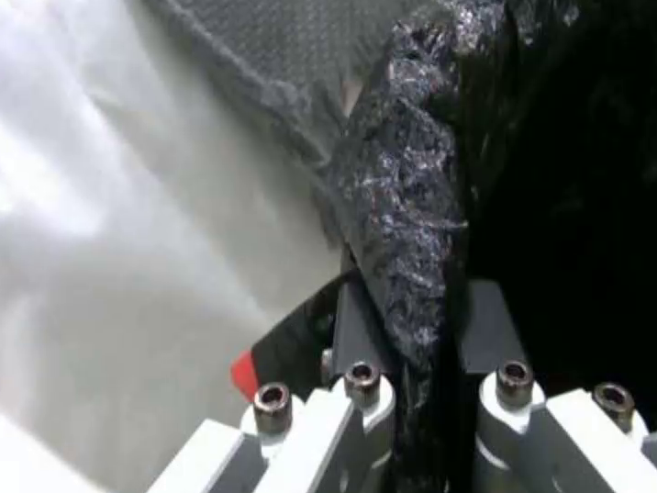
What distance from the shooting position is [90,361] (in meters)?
0.226

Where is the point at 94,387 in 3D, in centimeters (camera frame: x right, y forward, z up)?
(-11.2, 22.6, -5.1)

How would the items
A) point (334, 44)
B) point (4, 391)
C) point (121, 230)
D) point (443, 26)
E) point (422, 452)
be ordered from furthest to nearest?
point (334, 44), point (121, 230), point (4, 391), point (443, 26), point (422, 452)

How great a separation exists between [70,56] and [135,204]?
60 millimetres

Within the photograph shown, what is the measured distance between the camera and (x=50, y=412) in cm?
21.6

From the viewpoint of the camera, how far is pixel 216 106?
0.906ft

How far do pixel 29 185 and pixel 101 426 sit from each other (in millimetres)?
90

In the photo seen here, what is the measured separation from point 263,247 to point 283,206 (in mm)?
26

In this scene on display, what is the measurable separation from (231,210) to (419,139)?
184 mm

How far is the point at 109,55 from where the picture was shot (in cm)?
24.6

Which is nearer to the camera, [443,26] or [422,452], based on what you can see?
[422,452]

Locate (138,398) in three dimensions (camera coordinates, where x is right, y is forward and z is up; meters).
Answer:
(-0.096, 0.237, -0.058)

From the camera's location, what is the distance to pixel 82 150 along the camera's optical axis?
9.15 inches

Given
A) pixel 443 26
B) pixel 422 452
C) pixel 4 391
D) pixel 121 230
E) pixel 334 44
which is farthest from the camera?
pixel 334 44

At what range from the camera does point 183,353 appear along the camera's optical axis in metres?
0.251

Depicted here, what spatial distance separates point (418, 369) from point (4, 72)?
21.9cm

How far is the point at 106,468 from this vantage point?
22.6 centimetres

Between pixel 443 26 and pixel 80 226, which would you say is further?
pixel 80 226

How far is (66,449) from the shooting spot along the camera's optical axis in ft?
0.717

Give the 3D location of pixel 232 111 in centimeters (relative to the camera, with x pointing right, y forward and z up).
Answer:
(-5.7, 28.2, 6.1)

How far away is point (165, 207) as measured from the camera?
0.252 metres

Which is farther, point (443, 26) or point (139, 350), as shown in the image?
point (139, 350)
